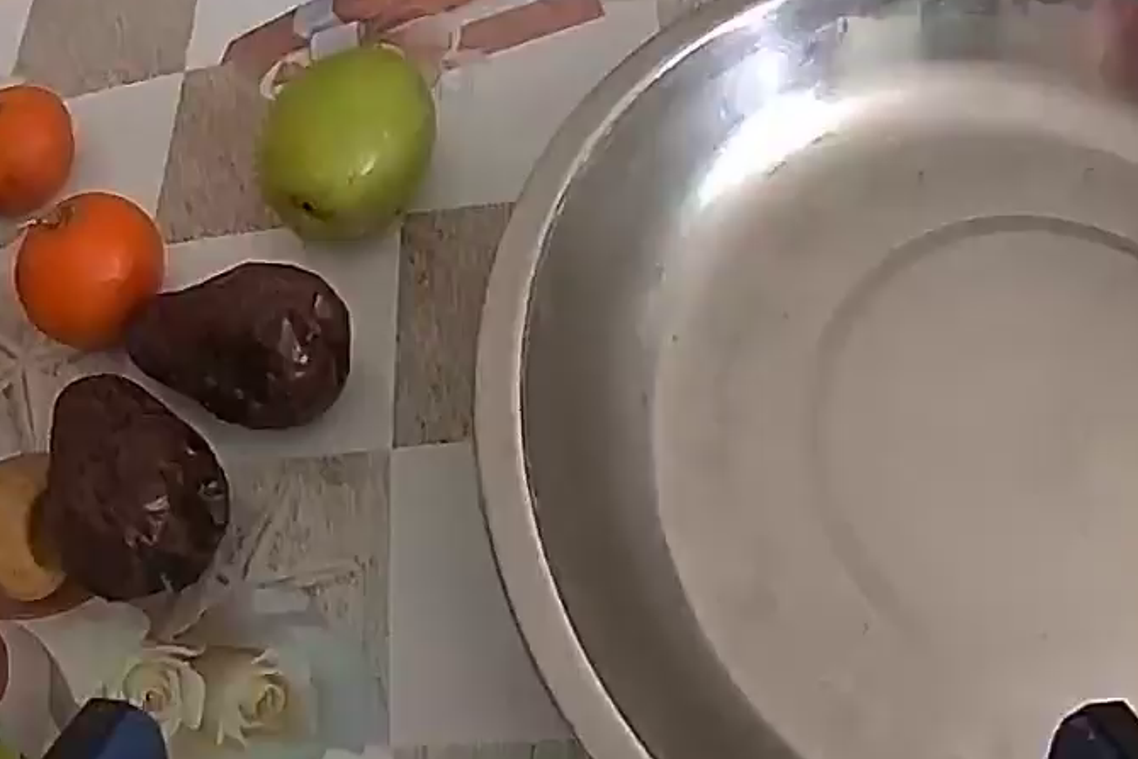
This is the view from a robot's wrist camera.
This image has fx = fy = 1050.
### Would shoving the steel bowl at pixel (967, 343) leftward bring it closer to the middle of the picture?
yes

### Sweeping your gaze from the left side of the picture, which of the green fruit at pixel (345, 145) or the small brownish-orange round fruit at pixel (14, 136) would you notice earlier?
the small brownish-orange round fruit

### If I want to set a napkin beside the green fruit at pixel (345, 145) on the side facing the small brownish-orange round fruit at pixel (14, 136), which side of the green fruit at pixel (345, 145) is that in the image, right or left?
left

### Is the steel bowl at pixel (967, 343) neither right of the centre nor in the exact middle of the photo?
no

